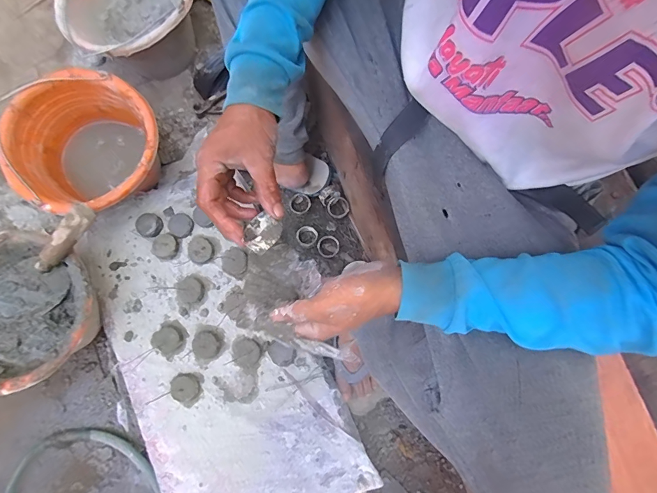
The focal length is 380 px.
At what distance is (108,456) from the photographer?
2.283 ft

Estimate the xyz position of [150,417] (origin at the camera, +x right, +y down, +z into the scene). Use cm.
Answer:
(-30.2, 29.0, 64.5)

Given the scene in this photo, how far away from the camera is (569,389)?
13.23 inches

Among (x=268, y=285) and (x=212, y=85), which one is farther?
(x=212, y=85)

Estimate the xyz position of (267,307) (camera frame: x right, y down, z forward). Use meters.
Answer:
(-0.060, 0.061, 0.380)

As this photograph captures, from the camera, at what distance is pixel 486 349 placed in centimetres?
35.7

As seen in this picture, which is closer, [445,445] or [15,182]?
[445,445]

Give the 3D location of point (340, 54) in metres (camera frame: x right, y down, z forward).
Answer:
(0.014, -0.226, 0.448)

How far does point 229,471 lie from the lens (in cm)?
62.7

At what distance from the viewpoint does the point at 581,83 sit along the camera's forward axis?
27.5 centimetres

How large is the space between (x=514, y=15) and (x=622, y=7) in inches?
2.71

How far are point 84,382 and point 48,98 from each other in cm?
52.6

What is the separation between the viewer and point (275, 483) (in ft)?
2.048

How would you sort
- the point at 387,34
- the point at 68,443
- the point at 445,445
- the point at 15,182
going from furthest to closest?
the point at 68,443 → the point at 15,182 → the point at 387,34 → the point at 445,445

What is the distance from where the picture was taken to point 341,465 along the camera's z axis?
62.9cm

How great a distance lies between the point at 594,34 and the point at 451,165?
0.185 m

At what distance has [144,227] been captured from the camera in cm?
69.6

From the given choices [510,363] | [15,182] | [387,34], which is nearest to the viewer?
[510,363]

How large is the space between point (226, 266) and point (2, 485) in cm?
56.0

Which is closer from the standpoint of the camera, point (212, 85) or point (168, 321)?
point (168, 321)

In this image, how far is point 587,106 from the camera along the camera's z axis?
288 mm

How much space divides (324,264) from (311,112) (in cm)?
32.1

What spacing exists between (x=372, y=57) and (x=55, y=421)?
821mm
